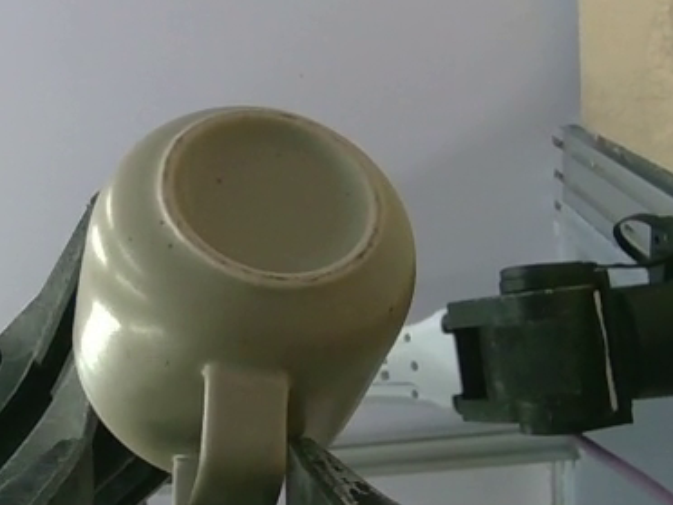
Quick check: how far is point x=467, y=212 from point x=192, y=422 (inches)? Tell me briefly.
Estimated: 24.4 inches.

Quick check: how far is point x=13, y=225 from point x=107, y=225 (inches)? Tell me briefly.
Estimated: 25.1 inches.

Quick check: how far is point x=154, y=80 from point x=138, y=491 (inches)? Tell me briefly.
Estimated: 19.7 inches.

Who's farther from the camera here, point x=107, y=225 or point x=467, y=212? Tell me briefly.
Point x=467, y=212 is further away.

Say which is nearer to the lens: point x=263, y=476 or point x=138, y=491. Tell me briefly.
Point x=263, y=476, I think.

